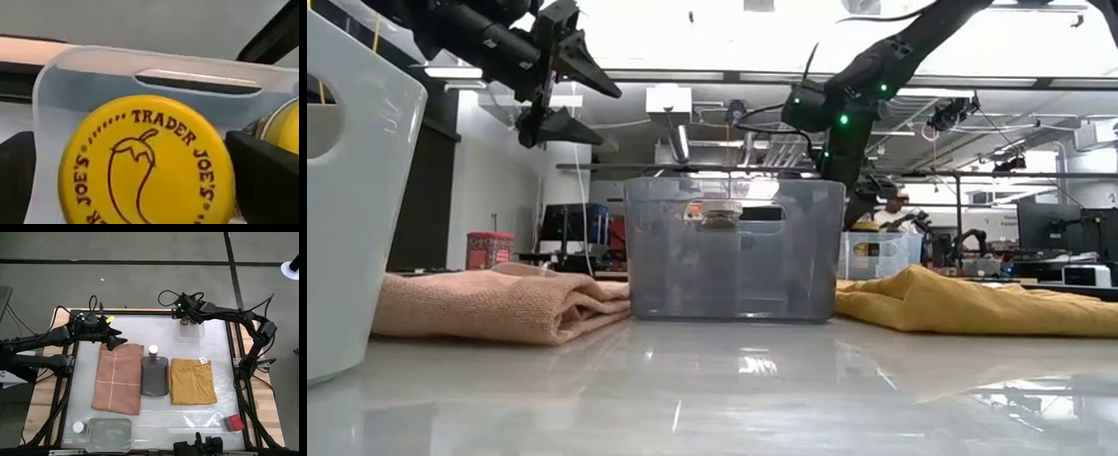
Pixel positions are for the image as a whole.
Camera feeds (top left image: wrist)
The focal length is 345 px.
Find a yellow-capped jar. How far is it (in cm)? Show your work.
Location: (147, 183)
Endpoints: (58, 185), (233, 185)
Size in pixels = 233 - 58 = 175 px
Physical size ≈ 4.7 cm
Depth = focal length * physical size / size in pixels = 345 * 4.7 / 175 = 9.3 cm
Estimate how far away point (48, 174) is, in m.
0.203
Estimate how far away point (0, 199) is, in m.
0.079
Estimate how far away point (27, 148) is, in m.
0.096
